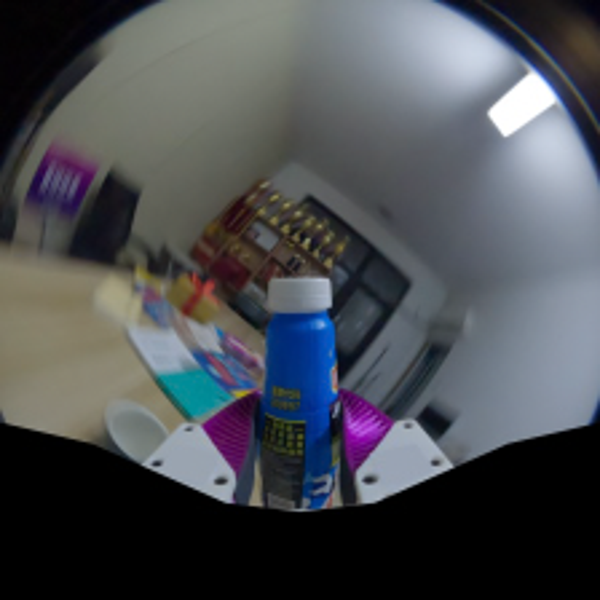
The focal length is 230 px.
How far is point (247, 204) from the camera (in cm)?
333.3
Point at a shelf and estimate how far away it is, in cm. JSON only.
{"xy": [269, 237], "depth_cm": 339.0}
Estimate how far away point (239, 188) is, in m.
3.074
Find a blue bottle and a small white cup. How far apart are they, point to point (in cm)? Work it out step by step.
Blue bottle: at (298, 384), depth ≈ 10.0 cm
Small white cup: at (135, 429), depth ≈ 15.8 cm
Gap in the image plane ≈ 19.0 cm
Depth gap = 15.8 - 10.0 = 5.8 cm
Distance = √(gap in the image plane² + depth gap²) = √(19.0² + 5.8²) = 19.9 cm
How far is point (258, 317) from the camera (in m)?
2.469
